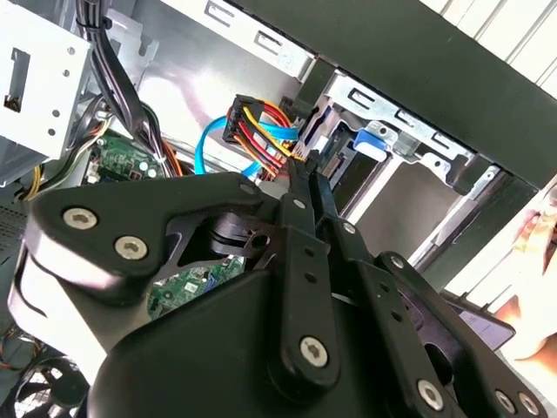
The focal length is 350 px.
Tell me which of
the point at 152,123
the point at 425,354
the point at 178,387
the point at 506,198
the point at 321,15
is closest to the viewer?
the point at 178,387

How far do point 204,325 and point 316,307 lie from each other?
2.4 cm

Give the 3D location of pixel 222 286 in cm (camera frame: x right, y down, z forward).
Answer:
(-1.3, 1.9, 8.0)

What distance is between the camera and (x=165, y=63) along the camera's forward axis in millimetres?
299

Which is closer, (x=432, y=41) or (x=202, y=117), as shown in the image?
(x=432, y=41)

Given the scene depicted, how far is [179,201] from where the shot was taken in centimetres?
9.1

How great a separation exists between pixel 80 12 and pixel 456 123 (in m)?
0.180

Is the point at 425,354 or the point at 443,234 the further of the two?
the point at 443,234

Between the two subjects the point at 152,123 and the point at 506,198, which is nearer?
the point at 506,198

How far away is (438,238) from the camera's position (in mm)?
190

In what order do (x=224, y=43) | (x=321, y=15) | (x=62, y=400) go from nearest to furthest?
1. (x=321, y=15)
2. (x=224, y=43)
3. (x=62, y=400)

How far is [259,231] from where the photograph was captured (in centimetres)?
11.1

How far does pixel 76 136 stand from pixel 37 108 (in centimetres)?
9.5

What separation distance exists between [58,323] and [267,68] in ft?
0.910

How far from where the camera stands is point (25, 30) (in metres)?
0.142

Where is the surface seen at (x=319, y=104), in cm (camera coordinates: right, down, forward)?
(2.9, -7.0, 23.3)

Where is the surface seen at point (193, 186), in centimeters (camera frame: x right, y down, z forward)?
(-2.4, -0.6, 9.9)

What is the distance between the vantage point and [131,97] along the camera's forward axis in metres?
0.196

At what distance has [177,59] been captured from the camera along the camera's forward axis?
0.298 metres

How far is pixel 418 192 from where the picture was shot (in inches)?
9.71

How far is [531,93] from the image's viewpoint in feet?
0.488

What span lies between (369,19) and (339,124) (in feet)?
0.214

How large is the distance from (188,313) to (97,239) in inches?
0.91
